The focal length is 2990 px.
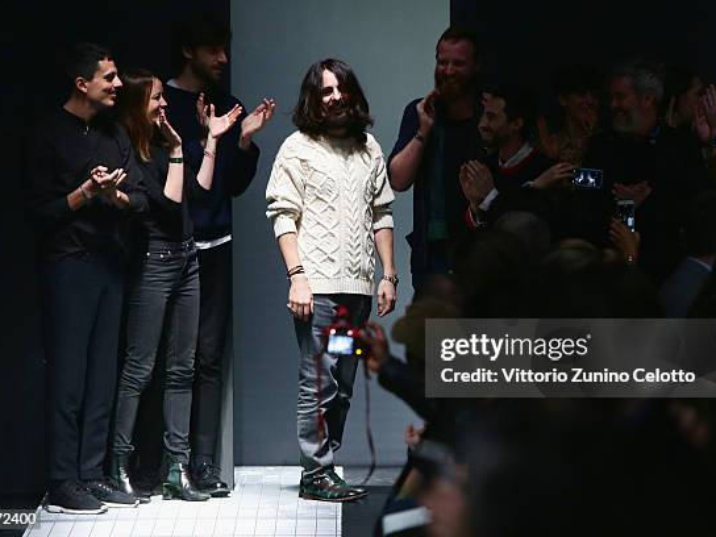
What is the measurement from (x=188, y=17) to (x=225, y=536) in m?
1.69

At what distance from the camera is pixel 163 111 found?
9.19 meters

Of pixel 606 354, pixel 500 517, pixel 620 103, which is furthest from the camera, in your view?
pixel 620 103

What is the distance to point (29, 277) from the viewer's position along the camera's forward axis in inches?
374

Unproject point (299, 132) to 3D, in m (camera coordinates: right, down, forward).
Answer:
(-0.18, -0.42, 9.14)

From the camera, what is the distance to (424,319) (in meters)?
6.42

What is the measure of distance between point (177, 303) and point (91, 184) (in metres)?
0.65

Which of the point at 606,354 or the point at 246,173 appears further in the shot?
the point at 246,173

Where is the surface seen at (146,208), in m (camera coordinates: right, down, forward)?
(-0.64, -0.18, 9.09)

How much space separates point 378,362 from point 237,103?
3.61 metres

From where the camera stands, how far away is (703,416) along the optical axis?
142 inches

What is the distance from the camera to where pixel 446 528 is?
290cm

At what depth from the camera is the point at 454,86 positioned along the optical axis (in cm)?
923

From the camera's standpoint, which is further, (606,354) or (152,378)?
(152,378)

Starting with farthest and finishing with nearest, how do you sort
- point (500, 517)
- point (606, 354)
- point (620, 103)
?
point (620, 103)
point (606, 354)
point (500, 517)

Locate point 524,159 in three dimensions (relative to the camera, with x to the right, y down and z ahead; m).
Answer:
(0.50, -0.33, 9.00)

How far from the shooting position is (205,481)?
31.2 ft

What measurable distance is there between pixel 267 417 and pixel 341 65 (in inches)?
62.4

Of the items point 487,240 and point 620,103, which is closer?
point 487,240

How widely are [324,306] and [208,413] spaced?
0.74 meters

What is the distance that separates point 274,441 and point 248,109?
1.17 m

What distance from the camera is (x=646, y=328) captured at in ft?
17.1

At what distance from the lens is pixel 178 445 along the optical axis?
941cm
